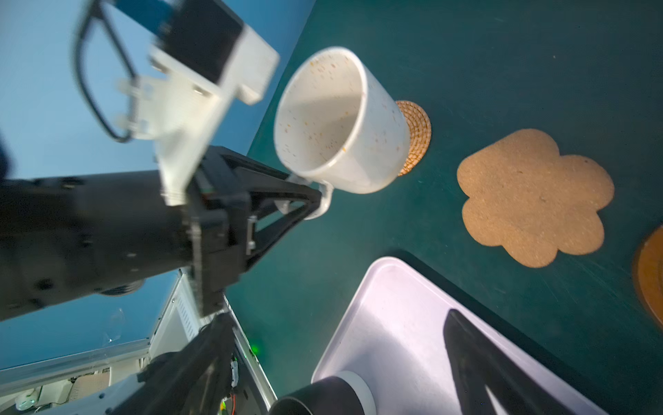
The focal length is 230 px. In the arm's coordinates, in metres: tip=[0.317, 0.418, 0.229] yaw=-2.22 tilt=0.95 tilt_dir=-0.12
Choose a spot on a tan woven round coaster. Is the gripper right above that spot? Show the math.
Tan woven round coaster: pixel (418, 120)
Spot straight below the gripper: (439, 291)
Gap right in the picture ≈ 0.001 m
Gap up in the picture ≈ 0.200 m
Picture right, in the arm's axes = (cos(yaw), sin(yaw)) = (cos(-2.22), sin(-2.22)) = (-0.605, -0.797)
Picture up, in the arm's axes = (-sin(yaw), cos(yaw)) = (0.797, -0.605)
Move = gap right · picture right + gap up · picture up = 0.001 · (-0.605, -0.797) + 0.200 · (0.797, -0.605) = (0.159, -0.122) m
New position = tip + move = (0.317, 0.418) + (0.159, -0.122) = (0.476, 0.296) m
Length of the move = √(0.159² + (-0.122)²) = 0.200 m
Lined up (within 0.02 m)? 0.200 ≥ 0.02, so no
